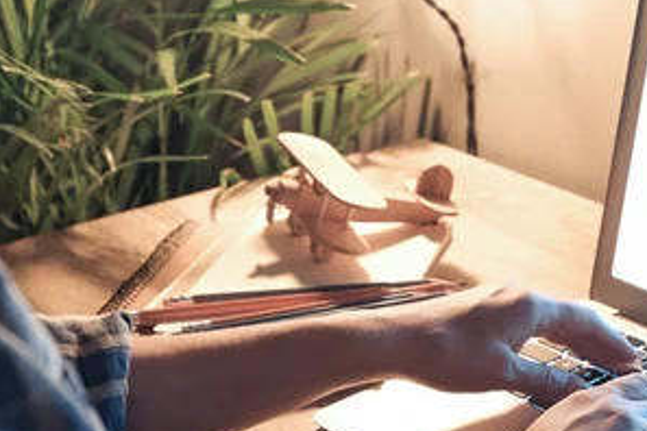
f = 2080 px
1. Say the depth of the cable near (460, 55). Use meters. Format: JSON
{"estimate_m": 1.774}
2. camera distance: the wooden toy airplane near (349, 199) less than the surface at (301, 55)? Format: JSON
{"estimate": true}
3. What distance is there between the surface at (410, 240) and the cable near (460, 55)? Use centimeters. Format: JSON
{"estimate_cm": 35.4}
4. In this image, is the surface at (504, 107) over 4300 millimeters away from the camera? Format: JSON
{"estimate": false}
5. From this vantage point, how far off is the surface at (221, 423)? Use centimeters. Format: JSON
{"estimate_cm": 120.6}
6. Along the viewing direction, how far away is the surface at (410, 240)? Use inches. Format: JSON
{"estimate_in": 57.7}
